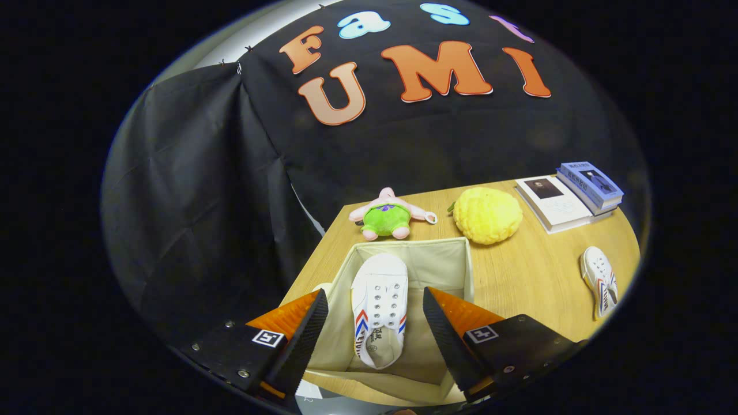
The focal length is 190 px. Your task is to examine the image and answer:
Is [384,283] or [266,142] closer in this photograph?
[384,283]

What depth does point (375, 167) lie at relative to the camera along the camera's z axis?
797 mm

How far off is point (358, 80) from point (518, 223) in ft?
2.48

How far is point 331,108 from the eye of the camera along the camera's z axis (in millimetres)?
664

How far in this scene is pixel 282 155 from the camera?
0.85 m

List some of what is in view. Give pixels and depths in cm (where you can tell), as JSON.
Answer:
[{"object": "open box", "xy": [455, 259], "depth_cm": 25.5}, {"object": "bench", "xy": [530, 276]}, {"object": "bumpy yellow ball-like plush", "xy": [488, 215], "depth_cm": 35.2}]

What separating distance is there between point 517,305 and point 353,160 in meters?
0.82

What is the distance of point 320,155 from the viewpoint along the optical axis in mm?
838

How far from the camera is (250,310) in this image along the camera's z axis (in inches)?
25.18

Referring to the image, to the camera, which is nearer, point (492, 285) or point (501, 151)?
point (492, 285)

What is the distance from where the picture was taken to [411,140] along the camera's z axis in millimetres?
668

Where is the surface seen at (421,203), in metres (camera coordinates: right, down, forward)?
(0.172, -0.047, 0.672)

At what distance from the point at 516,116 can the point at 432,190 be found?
523mm

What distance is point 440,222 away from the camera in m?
0.53

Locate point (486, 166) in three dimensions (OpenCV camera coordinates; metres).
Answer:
(0.443, -0.220, 0.629)

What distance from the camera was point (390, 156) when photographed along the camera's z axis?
743mm

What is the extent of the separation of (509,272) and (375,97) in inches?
29.92

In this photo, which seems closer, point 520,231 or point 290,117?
point 520,231
